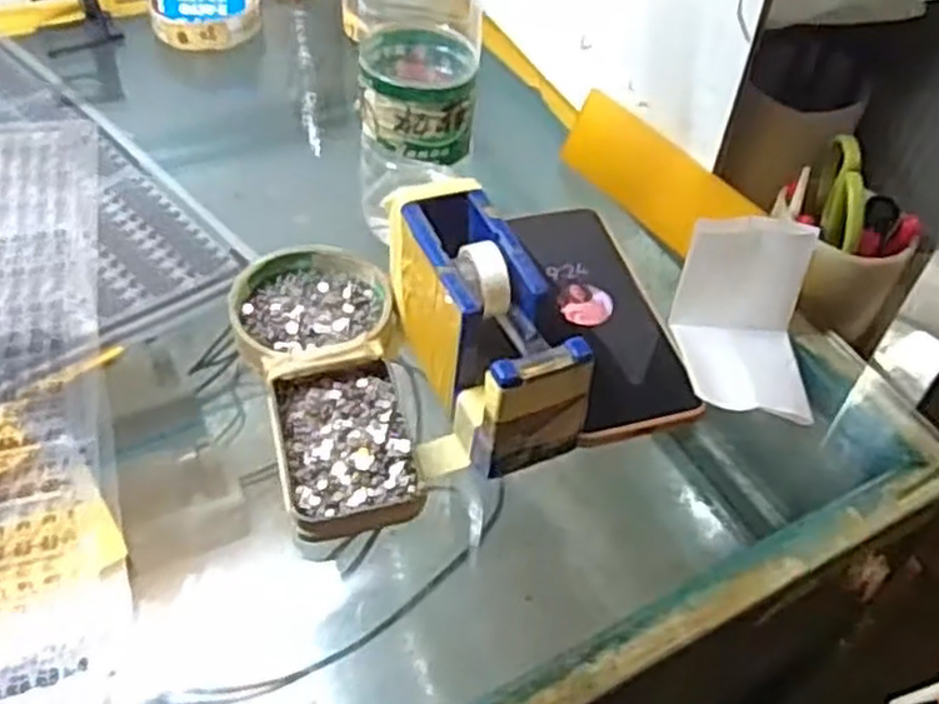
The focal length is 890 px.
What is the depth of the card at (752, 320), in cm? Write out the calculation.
Opposite edges: (743, 217), (743, 413)
Real span ≈ 10.3 cm
Apparent span = 413 - 217 = 196 px
Depth = focal length * real span / apparent span = 890 * 10.3 / 196 = 46.8 cm
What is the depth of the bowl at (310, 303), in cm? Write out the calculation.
Opposite edges: (230, 324), (389, 283)
Real span ≈ 8.7 cm
Apparent span = sqrt((389 - 230)^2 + (324 - 283)^2) = 164 px
Depth = focal length * real span / apparent span = 890 * 8.7 / 164 = 47.2 cm
